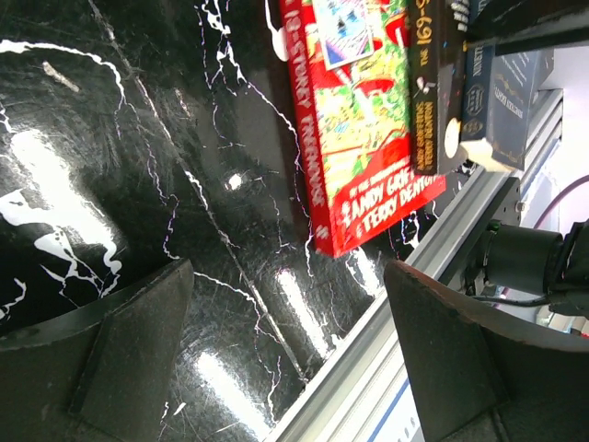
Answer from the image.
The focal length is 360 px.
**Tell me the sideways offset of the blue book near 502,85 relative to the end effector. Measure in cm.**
right by 14.7 cm

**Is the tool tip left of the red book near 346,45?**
yes

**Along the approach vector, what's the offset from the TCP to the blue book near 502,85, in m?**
about 0.158 m

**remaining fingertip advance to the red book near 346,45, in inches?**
about 4.0 in

